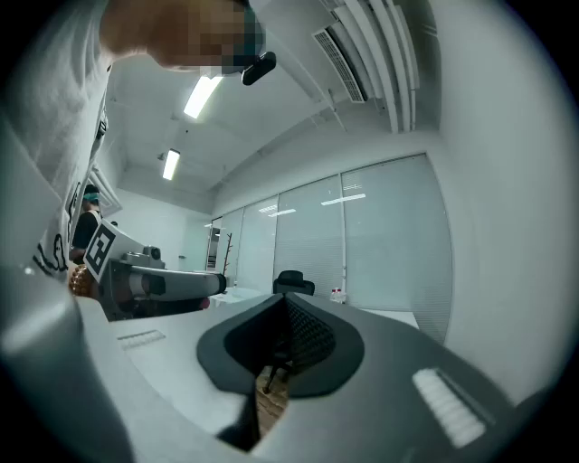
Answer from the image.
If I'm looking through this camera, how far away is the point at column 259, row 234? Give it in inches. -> 95.4
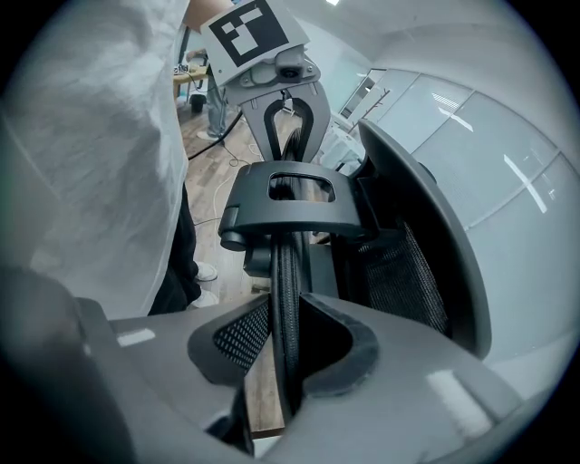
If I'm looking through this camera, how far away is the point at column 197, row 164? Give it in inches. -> 45.8
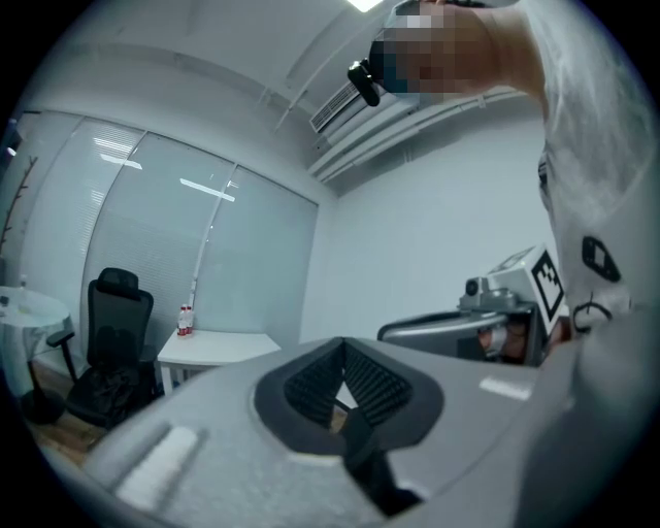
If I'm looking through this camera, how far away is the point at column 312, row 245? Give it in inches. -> 71.0
